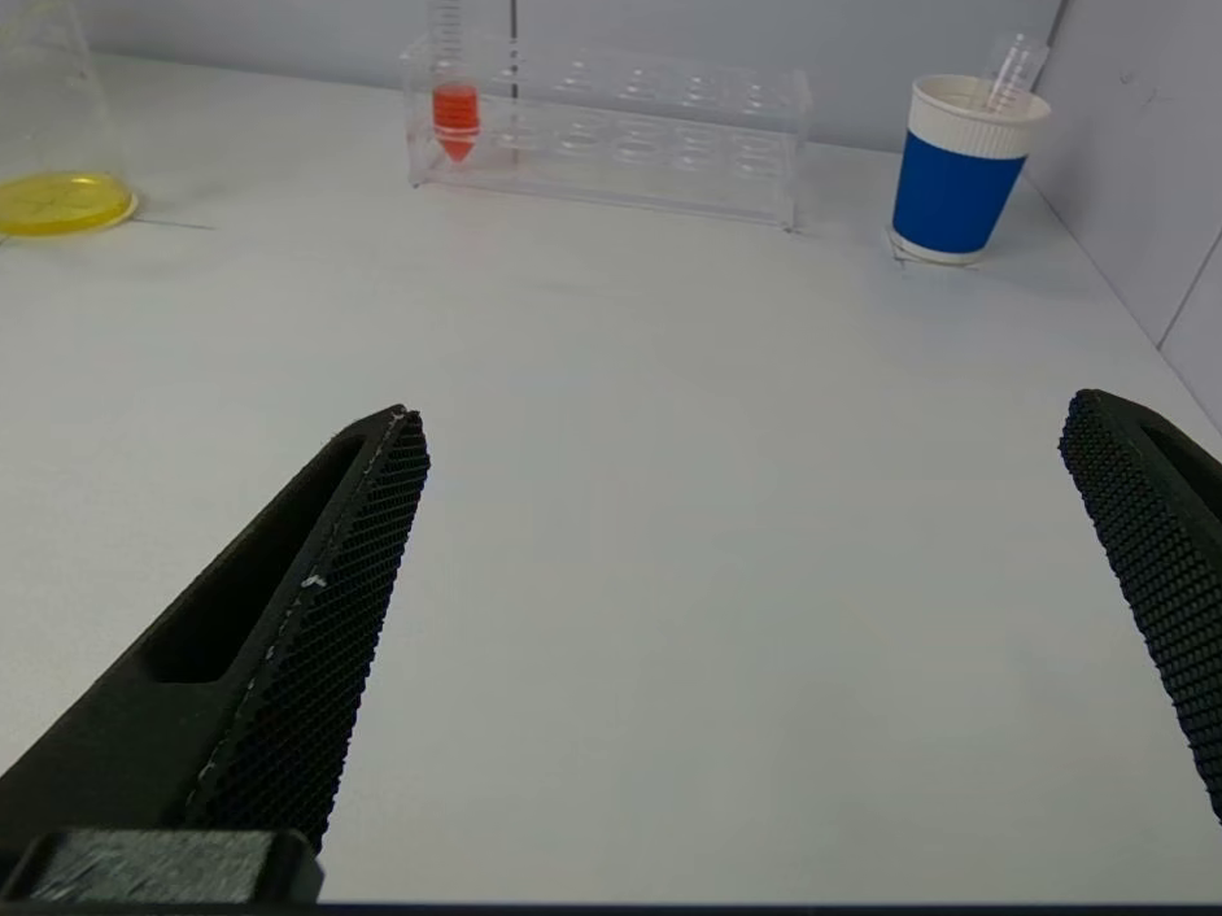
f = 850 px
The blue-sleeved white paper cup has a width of 6.2 cm.
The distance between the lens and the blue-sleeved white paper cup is 45.2 cm.
